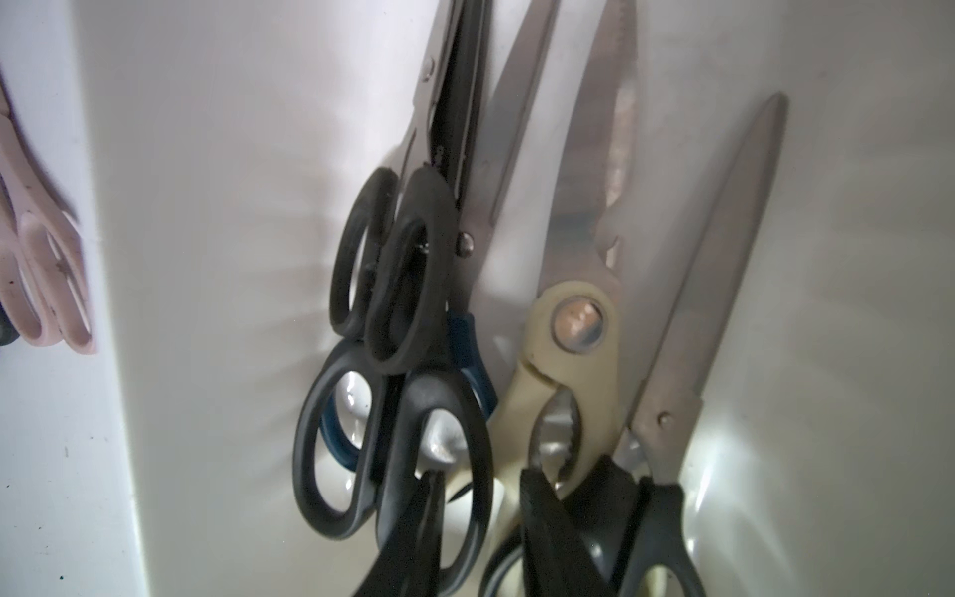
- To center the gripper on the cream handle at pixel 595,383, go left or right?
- Right, I think.
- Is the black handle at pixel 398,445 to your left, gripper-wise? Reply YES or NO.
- YES.
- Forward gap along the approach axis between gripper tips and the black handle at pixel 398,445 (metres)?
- I'd say 0.011 m.
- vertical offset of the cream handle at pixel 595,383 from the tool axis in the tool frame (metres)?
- Move the gripper 0.025 m up.
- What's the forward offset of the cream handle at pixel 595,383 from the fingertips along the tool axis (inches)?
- 0.5 in from the fingertips.
